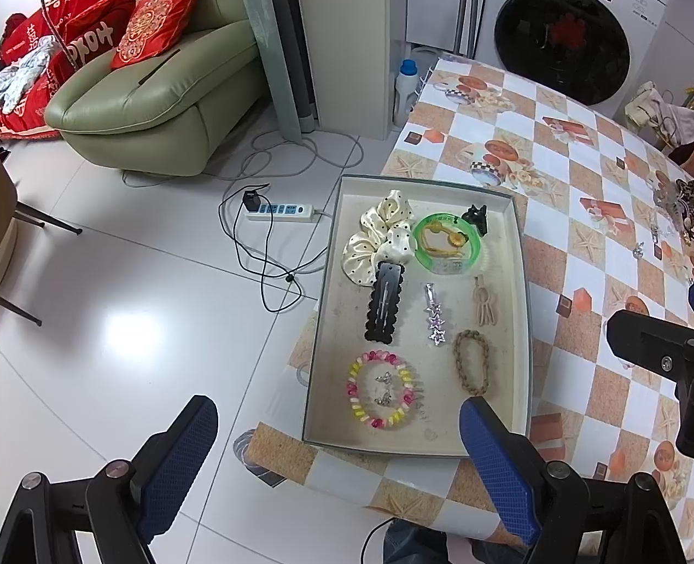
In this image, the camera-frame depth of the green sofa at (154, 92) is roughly 68.7 centimeters.
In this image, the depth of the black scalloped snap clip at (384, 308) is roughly 33.2 centimeters.
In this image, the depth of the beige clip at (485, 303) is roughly 33.6 centimeters.
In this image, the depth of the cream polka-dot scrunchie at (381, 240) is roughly 35.0 centimeters.
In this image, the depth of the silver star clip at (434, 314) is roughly 32.9 centimeters.
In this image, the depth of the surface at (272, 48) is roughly 82.0 centimeters.
